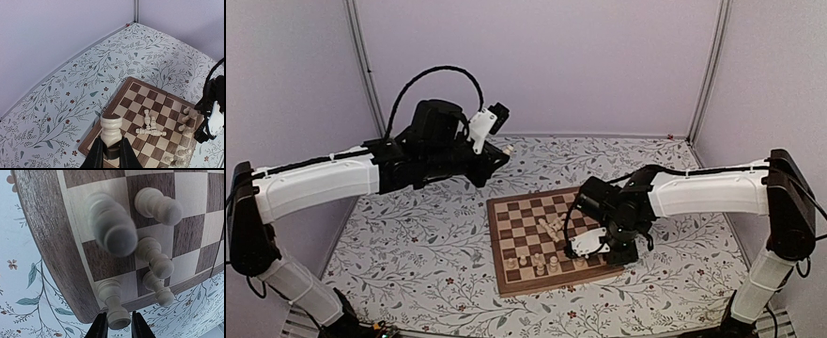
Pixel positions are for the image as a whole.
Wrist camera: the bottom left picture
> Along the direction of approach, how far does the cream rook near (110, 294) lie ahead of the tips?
It's 0.6 cm.
